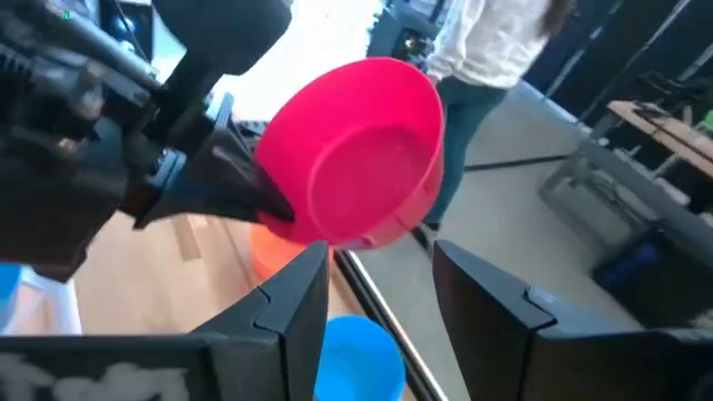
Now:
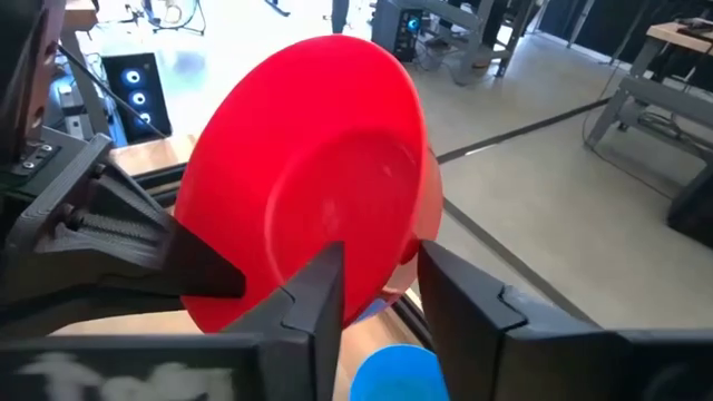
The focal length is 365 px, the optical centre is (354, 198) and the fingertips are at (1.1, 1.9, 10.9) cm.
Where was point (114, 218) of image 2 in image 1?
[228, 150]
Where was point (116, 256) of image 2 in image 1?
[237, 171]
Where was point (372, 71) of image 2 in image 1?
[413, 87]
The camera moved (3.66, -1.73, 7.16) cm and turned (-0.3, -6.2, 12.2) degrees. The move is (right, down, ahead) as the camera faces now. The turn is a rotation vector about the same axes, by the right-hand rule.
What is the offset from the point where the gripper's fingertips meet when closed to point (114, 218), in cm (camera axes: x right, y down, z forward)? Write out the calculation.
In image 1: (228, 150)
Lens distortion: small
Corrected for the turn = (228, 150) rotated by (0.3, 6.2, -12.2) degrees = (263, 172)
Disparity in x = 263 - 114 = 149 px
Pixels from centre = 263 - 354 = -91 px
Depth = (focal length × move right - pixels from centre × move ahead) / disparity = (365 × 3.66 - (-91) × 7.16) / 149 = (1335.9 - (-651.56)) / 149 = 1987.46 / 149 = 13.3 cm
Right of the camera = (x - centre x) × depth / focal length = (114 - 354) × 13.3 / 365 = -8.7 cm
Down from the camera = (y - centre y) × depth / focal length = (218 - 198) × 13.3 / 365 = 0.7 cm
Offset = (right, down, depth) - fingertips = (-8.7, 0.7, 13.3) - (1.1, 1.9, 10.9) = (-9.8, -1.2, 2.4) cm
Between the fingers? no
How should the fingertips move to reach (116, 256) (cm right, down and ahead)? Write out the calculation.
In image 1: (237, 171)
Lens distortion: small
Corrected for the turn = (237, 171) rotated by (0.3, 6.2, -12.2) degrees = (276, 190)
Disparity in x = 276 - 116 = 160 px
Pixels from centre = 276 - 354 = -78 px
Depth = (focal length × move right - pixels from centre × move ahead) / disparity = (365 × 3.66 - (-78) × 7.16) / 160 = (1335.9 - (-558.48)) / 160 = 1894.38 / 160 = 11.8 cm
Right of the camera = (x - centre x) × depth / focal length = (116 - 354) × 11.8 / 365 = -7.7 cm
Down from the camera = (y - centre y) × depth / focal length = (256 - 198) × 11.8 / 365 = 1.9 cm
Offset = (right, down, depth) - fingertips = (-7.7, 1.9, 11.8) - (1.1, 1.9, 10.9) = (-8.8, 0.0, 0.9) cm
Between the fingers? no
